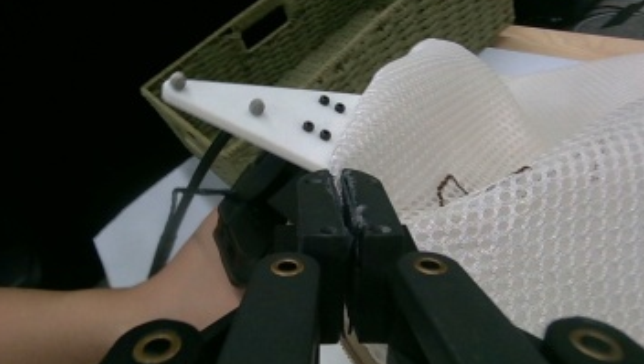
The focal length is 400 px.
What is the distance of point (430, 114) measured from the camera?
16.7 centimetres

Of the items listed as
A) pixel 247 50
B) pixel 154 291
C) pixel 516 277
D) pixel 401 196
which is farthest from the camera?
pixel 247 50

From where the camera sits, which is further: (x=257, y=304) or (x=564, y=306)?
(x=564, y=306)

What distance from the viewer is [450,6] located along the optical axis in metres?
0.40

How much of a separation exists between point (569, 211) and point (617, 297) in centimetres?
3.3

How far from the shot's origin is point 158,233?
481mm

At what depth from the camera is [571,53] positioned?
1.381 ft

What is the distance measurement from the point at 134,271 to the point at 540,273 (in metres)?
0.45

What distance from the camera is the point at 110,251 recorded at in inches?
19.48

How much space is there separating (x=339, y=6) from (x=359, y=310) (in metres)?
0.61

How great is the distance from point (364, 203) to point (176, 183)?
0.49 metres

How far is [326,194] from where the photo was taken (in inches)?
3.75

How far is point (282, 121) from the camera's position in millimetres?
148

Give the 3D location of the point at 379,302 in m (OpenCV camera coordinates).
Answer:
(0.011, 0.024, 0.078)

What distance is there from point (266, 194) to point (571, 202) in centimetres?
11.0

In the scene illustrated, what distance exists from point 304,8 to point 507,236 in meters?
0.54

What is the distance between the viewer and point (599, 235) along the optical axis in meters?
0.12

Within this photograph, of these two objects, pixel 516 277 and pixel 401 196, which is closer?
pixel 516 277

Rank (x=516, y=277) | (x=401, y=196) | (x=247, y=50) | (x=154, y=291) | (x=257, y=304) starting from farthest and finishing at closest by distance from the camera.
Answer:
(x=247, y=50)
(x=154, y=291)
(x=401, y=196)
(x=516, y=277)
(x=257, y=304)

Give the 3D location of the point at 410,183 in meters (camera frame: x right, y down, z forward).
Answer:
(0.033, 0.001, 0.151)

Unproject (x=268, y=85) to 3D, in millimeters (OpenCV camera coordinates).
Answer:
(-81, -145, 596)

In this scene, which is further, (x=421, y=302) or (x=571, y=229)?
(x=571, y=229)

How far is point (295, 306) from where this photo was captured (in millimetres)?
61
